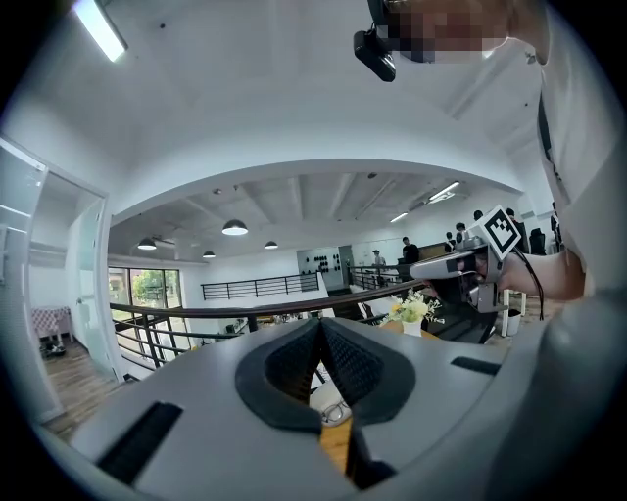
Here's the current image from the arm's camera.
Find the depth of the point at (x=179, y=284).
19.3 ft.

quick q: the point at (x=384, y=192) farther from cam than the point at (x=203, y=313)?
Yes.

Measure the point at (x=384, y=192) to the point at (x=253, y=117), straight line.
16.6 ft.

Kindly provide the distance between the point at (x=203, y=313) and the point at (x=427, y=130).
11.5 ft.

